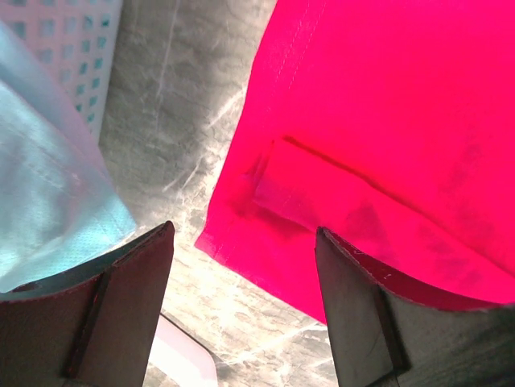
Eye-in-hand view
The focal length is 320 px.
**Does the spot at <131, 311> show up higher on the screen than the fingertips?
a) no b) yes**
a) no

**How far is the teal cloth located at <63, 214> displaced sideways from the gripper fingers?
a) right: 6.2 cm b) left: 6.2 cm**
b) left: 6.2 cm

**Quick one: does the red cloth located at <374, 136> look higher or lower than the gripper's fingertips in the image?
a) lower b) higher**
b) higher

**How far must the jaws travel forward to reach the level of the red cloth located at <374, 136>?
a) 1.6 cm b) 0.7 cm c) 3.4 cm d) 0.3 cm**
c) 3.4 cm

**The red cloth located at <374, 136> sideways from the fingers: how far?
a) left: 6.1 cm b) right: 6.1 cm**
b) right: 6.1 cm

